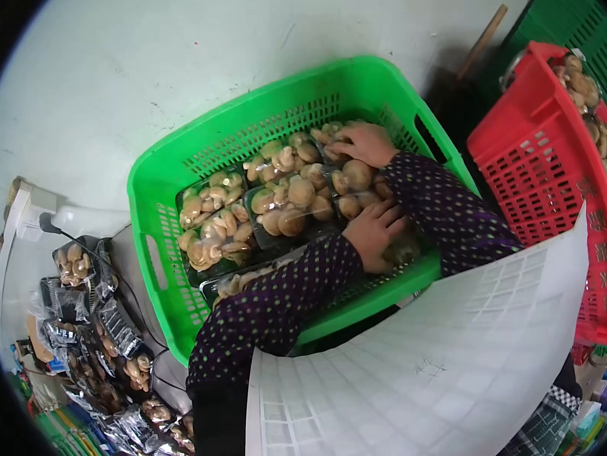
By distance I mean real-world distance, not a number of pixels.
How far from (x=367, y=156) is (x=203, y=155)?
1.167ft

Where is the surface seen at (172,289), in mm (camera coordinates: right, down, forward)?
(-252, 117, 382)

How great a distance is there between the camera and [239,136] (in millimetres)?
470

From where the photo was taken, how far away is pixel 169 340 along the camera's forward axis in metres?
0.317

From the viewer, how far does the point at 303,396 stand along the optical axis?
0.167m

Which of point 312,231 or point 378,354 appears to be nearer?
point 378,354

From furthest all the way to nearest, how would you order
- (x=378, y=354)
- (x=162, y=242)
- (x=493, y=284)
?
1. (x=162, y=242)
2. (x=378, y=354)
3. (x=493, y=284)

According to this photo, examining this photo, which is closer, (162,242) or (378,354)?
(378,354)

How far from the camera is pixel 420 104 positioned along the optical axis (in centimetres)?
34.0

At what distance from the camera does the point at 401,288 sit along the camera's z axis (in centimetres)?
30.3

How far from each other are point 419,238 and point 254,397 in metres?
0.377

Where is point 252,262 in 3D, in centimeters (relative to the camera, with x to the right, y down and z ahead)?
(-10.7, 7.1, 47.6)

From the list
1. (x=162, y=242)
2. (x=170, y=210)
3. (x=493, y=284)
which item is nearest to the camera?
(x=493, y=284)

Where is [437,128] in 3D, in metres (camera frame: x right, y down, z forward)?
(0.232, -0.174, 0.333)

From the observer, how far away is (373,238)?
0.334 metres

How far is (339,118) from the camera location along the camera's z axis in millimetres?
531

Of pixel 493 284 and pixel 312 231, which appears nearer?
pixel 493 284

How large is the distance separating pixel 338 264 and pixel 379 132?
26.2 centimetres

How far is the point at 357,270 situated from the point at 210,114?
377mm

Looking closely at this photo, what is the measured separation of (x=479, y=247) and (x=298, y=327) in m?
0.259

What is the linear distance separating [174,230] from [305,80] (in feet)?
1.387

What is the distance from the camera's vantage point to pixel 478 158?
361mm

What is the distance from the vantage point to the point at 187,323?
1.238 ft
